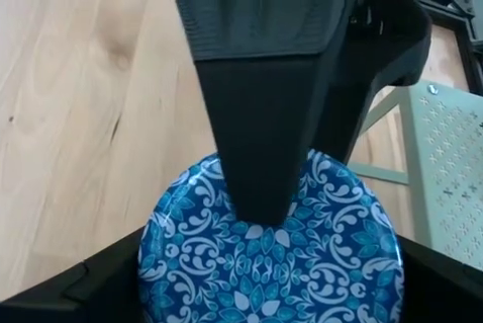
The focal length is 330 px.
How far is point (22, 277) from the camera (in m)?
0.25
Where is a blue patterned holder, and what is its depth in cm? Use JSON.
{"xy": [261, 295], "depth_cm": 7.6}
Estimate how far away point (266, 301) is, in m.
0.08
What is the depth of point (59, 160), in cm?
29.0
